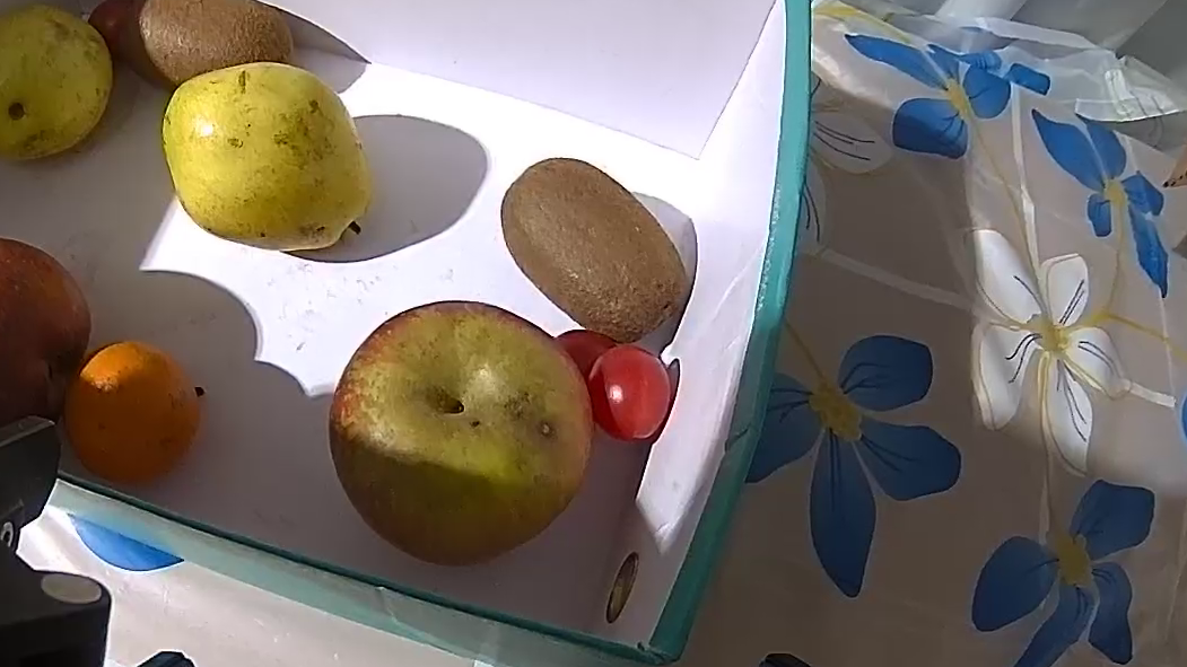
Input: After a 90-degree clockwise rotation of the image, is the red-green apple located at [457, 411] positioned above or below the small orange located at [131, 406]?
A: below
B: above
Output: A: below
Input: If crop_x is updated from the red-green apple's center x to the small orange located at [131, 406]'s center x, does the crop move toward the right or left?
A: left
B: right
Output: A: left
